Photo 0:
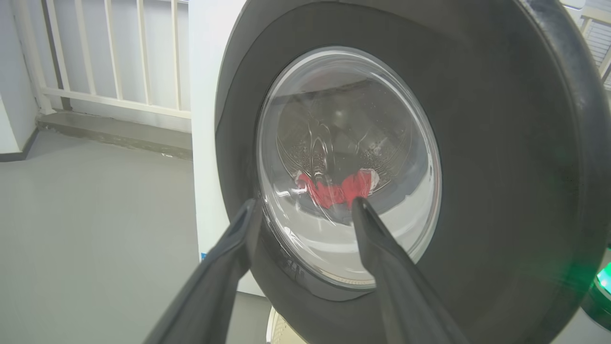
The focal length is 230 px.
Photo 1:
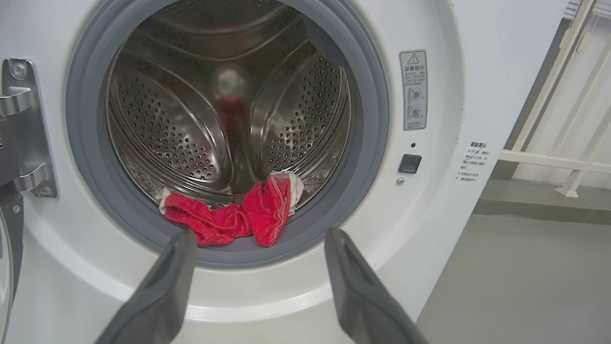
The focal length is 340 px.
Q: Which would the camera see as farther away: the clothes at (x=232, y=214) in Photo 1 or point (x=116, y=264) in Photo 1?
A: The clothes at (x=232, y=214) in Photo 1
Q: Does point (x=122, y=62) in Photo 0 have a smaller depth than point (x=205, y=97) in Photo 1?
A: No
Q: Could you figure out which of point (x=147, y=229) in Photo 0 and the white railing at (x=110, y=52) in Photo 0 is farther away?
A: The white railing at (x=110, y=52) in Photo 0
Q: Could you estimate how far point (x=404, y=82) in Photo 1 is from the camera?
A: 0.349 meters
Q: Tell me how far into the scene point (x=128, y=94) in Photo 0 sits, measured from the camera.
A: 1.183 meters
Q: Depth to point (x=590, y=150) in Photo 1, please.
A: 1.398 meters
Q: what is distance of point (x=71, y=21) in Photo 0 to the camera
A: 1.053 meters
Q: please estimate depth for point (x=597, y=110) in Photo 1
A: 1.352 meters
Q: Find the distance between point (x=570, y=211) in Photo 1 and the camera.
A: 1.380 meters
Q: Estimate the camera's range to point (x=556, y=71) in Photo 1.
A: 1.268 meters
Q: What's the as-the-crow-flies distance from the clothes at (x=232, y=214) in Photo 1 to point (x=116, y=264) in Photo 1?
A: 0.163 meters
